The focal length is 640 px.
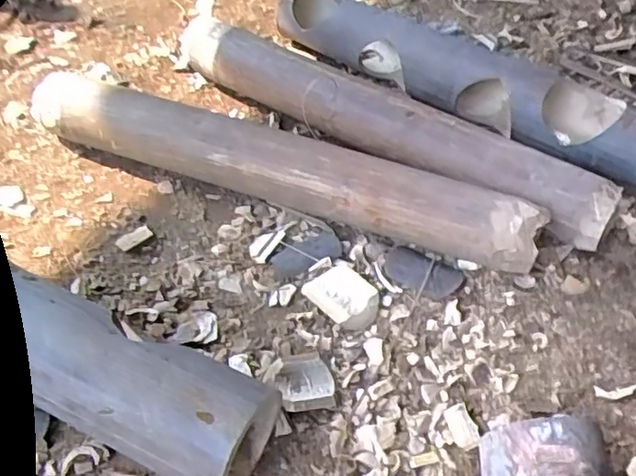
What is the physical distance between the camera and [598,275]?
0.536 m

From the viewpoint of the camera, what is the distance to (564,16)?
0.848 metres

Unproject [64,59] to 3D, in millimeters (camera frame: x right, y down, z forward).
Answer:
(-286, -201, 721)

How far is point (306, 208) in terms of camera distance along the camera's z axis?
1.782 ft

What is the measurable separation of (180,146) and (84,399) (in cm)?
24.9

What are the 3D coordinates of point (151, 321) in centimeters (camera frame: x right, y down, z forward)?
(-12.7, 6.4, 48.7)

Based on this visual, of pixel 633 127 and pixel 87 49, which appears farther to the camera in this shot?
pixel 87 49

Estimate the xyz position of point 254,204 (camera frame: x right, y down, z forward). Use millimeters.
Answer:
(-57, -30, 572)

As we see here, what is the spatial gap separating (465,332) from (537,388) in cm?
6.5

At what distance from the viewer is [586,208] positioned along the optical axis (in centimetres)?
50.6

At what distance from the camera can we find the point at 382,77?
73.8cm

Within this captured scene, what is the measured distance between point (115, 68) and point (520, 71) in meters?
0.436

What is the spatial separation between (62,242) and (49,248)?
0.012 m

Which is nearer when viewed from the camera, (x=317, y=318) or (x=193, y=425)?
(x=193, y=425)

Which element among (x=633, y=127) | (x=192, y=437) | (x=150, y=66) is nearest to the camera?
(x=192, y=437)

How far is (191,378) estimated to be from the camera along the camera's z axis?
0.373m

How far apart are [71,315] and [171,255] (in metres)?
0.142

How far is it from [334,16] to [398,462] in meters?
0.502

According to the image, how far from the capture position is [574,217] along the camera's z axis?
1.671 ft

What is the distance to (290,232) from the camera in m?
0.549

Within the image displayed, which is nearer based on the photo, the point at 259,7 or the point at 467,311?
the point at 467,311

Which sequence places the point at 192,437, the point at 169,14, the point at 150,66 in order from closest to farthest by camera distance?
the point at 192,437 < the point at 150,66 < the point at 169,14

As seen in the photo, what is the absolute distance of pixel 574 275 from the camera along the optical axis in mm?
529
